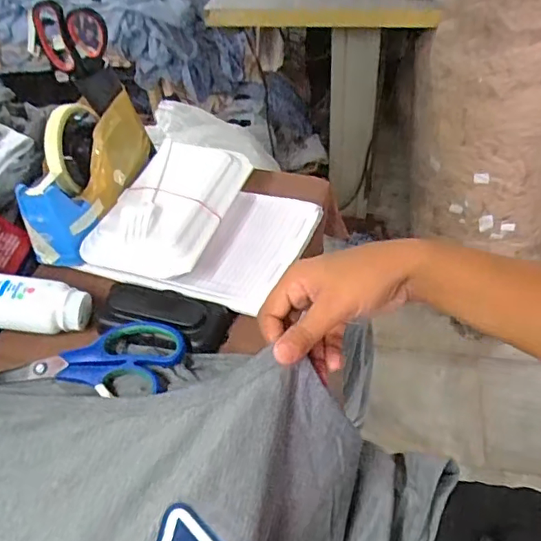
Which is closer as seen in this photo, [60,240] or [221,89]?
[60,240]

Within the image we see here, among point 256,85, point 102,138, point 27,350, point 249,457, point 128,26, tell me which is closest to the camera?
point 249,457

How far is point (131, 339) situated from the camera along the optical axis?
1.438 ft

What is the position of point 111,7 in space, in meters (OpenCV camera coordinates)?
(-0.452, -0.746, 1.536)

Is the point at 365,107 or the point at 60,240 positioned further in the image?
the point at 365,107

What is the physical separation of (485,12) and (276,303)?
823mm

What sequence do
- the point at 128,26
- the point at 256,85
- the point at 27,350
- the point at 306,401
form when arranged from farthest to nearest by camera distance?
the point at 256,85 → the point at 128,26 → the point at 27,350 → the point at 306,401

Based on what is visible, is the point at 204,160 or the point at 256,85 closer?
the point at 204,160

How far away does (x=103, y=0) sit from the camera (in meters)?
1.555

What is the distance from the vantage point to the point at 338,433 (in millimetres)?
400

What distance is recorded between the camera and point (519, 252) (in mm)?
1278

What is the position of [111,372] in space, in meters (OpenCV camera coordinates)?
(-0.120, 0.077, 0.407)

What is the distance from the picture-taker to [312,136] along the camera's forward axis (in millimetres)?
1852

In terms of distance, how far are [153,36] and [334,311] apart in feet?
4.674

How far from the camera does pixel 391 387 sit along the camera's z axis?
1330 mm

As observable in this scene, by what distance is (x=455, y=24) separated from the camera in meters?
1.034

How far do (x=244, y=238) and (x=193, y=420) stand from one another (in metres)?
0.215

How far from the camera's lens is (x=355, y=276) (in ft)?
1.257

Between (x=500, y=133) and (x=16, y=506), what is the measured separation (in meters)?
1.080

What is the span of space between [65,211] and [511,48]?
887 millimetres

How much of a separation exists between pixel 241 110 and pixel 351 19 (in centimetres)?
71.5

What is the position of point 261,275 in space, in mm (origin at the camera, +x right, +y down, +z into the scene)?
(-8, 5, 480)

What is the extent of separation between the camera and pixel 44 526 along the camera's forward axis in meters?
0.342
